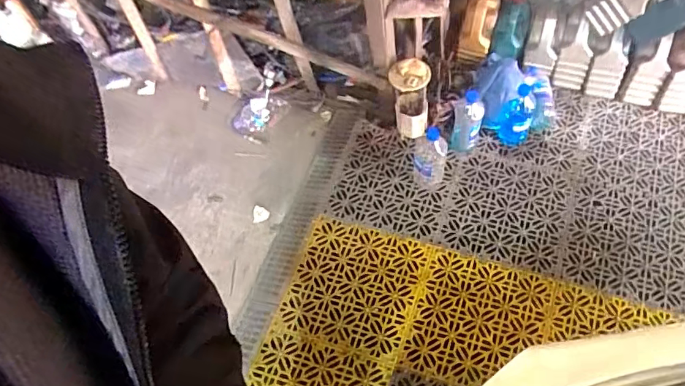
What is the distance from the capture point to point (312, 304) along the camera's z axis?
1.450m

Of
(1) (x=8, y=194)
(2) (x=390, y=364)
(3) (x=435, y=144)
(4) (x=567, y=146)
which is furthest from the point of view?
(4) (x=567, y=146)

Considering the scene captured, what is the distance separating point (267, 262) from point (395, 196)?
0.468 meters

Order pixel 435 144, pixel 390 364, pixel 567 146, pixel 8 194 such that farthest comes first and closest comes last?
pixel 567 146 > pixel 435 144 > pixel 390 364 > pixel 8 194

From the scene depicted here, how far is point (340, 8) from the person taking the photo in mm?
1542

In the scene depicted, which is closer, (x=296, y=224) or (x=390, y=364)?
(x=390, y=364)

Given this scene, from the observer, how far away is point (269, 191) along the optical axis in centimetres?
168.2

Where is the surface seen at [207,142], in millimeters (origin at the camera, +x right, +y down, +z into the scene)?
(-475, -175, 1842)

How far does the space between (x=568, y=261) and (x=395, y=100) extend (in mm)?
778

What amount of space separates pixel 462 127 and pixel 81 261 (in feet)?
5.090

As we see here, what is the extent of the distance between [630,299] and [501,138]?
2.340 feet

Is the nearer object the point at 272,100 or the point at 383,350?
the point at 383,350

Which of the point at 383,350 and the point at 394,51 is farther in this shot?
the point at 394,51

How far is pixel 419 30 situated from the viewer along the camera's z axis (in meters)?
1.874

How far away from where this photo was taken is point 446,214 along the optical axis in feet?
5.046

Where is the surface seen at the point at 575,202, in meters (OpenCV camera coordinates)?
(0.808, 0.032, 1.557)

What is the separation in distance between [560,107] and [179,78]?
1.450m

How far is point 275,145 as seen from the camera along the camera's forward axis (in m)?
1.888

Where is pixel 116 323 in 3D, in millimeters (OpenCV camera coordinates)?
(-111, 66, 253)

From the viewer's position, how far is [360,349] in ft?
4.480

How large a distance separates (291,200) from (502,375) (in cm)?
109.3

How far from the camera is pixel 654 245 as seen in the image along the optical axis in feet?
4.722

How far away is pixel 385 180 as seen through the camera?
5.316 ft
